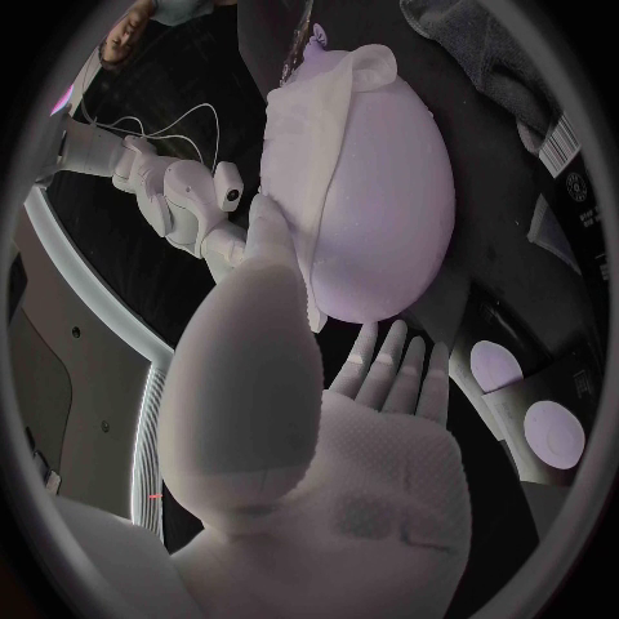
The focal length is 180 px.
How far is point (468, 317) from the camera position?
0.135 meters

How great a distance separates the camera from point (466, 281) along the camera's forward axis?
0.418 ft

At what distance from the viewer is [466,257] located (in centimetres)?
11.7

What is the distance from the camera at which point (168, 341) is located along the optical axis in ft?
4.065
